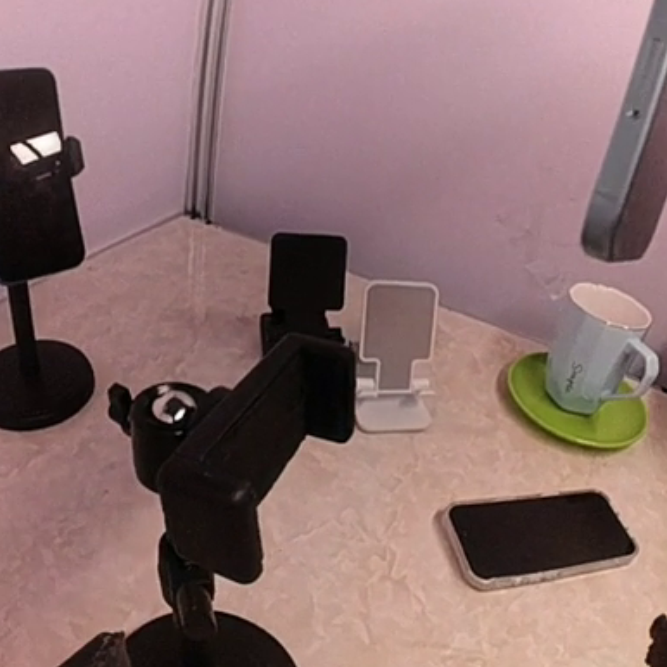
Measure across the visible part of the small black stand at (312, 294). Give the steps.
True size ≈ 6.7 cm
Opposite edges: (268, 293), (342, 296)
Size in pixels = √((342 - 268)² + (296 - 293)²) = 74 px
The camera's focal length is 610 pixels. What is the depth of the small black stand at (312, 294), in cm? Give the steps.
Distance from the camera = focal length · true size / size in pixels = 610 · 6.7 / 74 = 55.2 cm
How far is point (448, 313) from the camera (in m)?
0.714
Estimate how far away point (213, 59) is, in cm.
75.5
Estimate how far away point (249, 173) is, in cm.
83.7
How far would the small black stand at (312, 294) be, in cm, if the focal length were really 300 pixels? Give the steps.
Distance from the camera = focal length · true size / size in pixels = 300 · 6.7 / 74 = 27.2 cm
